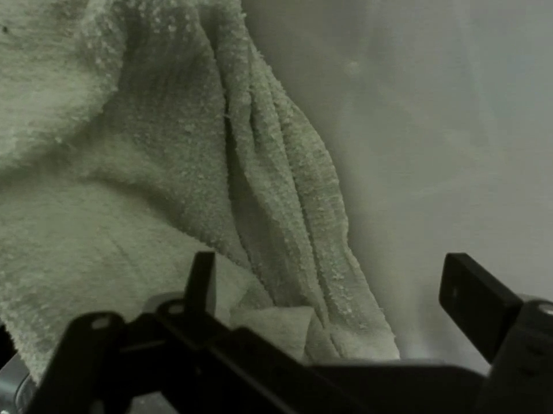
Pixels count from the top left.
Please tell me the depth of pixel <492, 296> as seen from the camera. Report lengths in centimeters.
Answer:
~13.1 cm
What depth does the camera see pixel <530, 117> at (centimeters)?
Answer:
~17.5 cm
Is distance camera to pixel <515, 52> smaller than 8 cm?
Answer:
no
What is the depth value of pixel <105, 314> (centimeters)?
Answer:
~10.7 cm
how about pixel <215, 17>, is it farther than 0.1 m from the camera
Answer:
yes
